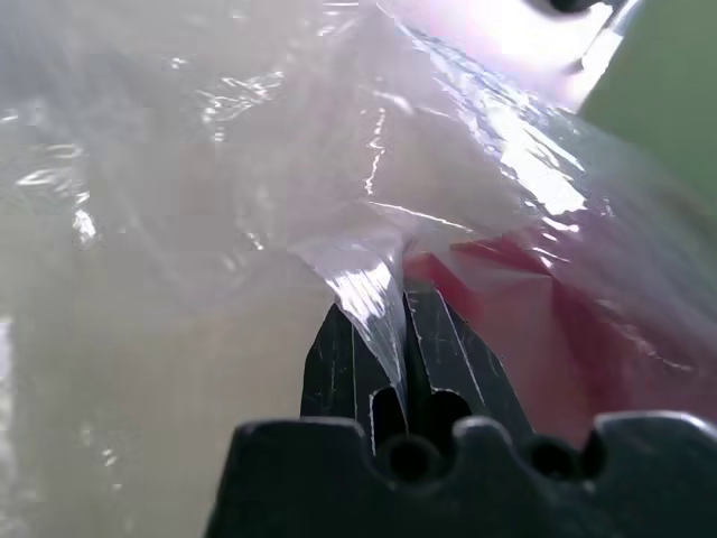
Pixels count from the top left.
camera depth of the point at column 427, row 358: 7.0 cm
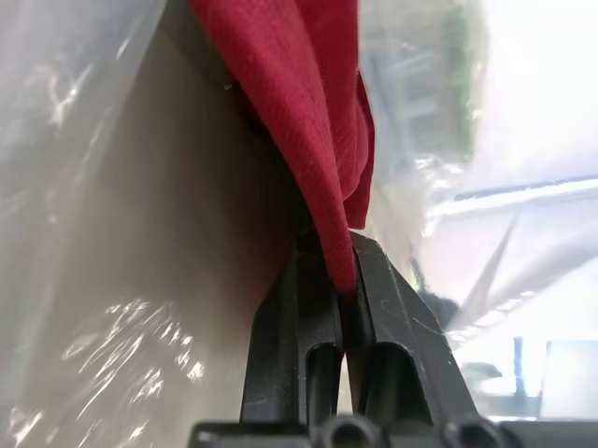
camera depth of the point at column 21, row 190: 7.7 cm
